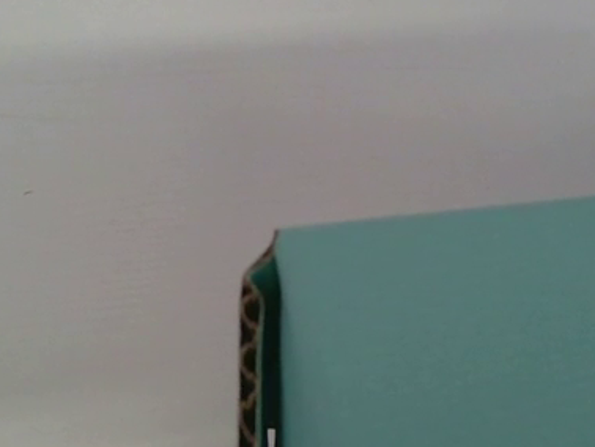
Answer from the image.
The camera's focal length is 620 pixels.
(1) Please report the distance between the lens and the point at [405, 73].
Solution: around 29.5 cm
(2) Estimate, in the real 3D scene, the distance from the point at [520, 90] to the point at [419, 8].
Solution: around 6.3 cm
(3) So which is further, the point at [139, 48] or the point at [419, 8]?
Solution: the point at [419, 8]
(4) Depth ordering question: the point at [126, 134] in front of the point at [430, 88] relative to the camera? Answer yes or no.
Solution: yes
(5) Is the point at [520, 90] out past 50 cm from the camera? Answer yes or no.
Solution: no
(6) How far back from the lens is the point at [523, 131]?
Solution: around 29.6 cm
